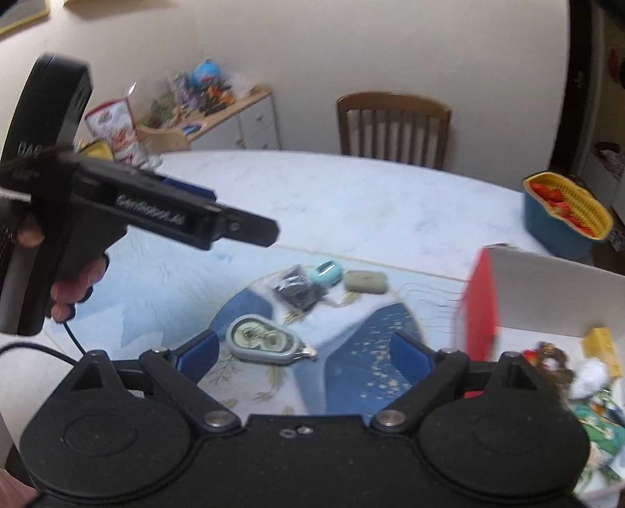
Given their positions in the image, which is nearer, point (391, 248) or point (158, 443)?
point (158, 443)

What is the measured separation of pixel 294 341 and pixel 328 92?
115.2 centimetres

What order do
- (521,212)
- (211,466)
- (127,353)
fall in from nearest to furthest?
(211,466) < (127,353) < (521,212)

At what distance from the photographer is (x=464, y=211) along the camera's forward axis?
438mm

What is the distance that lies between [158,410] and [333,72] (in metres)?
1.286

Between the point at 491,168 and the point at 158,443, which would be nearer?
the point at 158,443

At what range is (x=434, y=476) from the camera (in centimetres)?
3.9

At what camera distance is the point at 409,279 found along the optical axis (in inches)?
13.76

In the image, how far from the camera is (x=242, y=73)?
43.90 inches

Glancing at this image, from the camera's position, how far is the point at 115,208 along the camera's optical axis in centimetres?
11.6

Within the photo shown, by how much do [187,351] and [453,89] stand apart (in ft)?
4.099

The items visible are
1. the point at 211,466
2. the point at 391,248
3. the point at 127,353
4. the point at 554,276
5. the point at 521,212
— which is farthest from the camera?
the point at 521,212

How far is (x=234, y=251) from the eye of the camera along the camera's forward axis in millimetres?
419

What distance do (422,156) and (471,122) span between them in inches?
10.88

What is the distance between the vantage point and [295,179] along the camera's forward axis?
21.82 inches

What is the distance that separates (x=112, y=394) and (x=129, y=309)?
1.199 feet

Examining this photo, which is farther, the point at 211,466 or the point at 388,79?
the point at 388,79

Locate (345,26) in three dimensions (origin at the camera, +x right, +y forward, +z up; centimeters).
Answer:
(15.2, 85.0, 95.0)

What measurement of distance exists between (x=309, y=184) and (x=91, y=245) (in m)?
0.432

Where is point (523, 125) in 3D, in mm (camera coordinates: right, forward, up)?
(899, 851, 588)

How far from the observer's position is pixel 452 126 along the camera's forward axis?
3.285 ft

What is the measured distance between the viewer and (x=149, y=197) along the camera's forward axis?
122mm

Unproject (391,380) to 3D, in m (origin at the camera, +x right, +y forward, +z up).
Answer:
(0.083, 0.262, -0.111)
